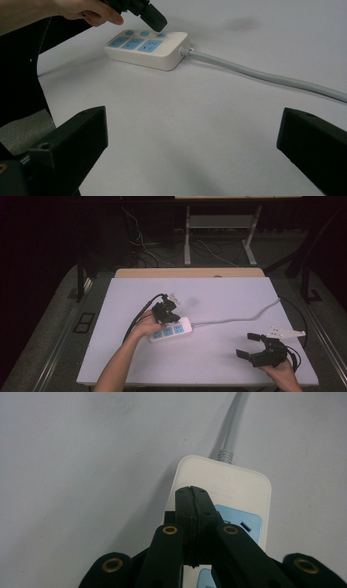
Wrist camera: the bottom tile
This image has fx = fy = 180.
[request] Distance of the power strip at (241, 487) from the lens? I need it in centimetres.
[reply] Its depth is about 12.8 centimetres.
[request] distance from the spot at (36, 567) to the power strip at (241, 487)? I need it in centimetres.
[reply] roughly 16.4 centimetres
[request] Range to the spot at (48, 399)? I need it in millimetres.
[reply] Its depth is about 179 millimetres.
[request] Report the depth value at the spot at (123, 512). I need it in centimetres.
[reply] 14.8 centimetres, roughly.
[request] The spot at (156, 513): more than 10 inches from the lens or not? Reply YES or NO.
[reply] NO
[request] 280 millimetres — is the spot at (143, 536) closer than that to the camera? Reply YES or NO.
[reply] YES
